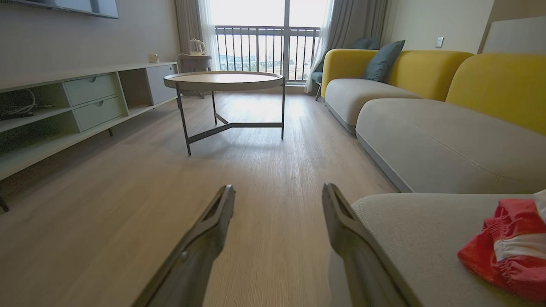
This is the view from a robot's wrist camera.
Q1. Find the real distance, not the image one, between the spot at 510,290 and the spot at 291,119. I need it in cm.
A1. My estimate is 195 centimetres.

Q2. Find the real distance, not the image one, between the spot at 102,241 and the spot at 323,22. I need it in cm.
A2. My estimate is 336 centimetres.

Q3. Find the real distance, not the image one, between the spot at 131,160 and the spot at 321,149. I need it in cm.
A3. My estimate is 121 centimetres.

Q4. nearer the camera? the spot at 131,160 or the spot at 198,37
A4. The spot at 131,160 is closer to the camera.

Q5. Camera-to-spot at 291,119 range? I need it in cm.
A5. I'd say 211 centimetres.

Q6. I wonder if the spot at 323,22 is further away from the camera than the spot at 102,241.
A6. Yep

